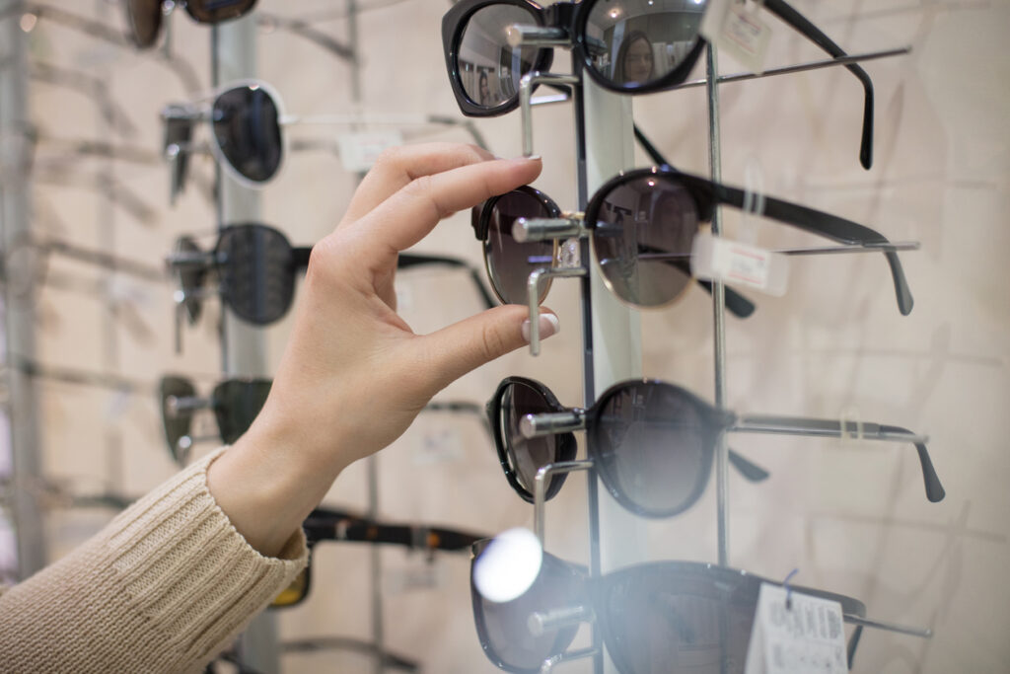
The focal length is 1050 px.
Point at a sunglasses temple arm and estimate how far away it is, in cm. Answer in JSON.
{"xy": [818, 228], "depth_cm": 41.4}
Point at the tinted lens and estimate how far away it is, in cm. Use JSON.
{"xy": [646, 240], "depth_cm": 40.2}
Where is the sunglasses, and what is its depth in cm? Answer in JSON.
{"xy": [644, 441], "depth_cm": 41.9}
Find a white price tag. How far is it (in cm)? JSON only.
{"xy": [739, 263], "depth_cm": 38.6}
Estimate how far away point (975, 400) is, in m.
0.48
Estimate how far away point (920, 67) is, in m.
0.48
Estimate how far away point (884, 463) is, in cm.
49.9
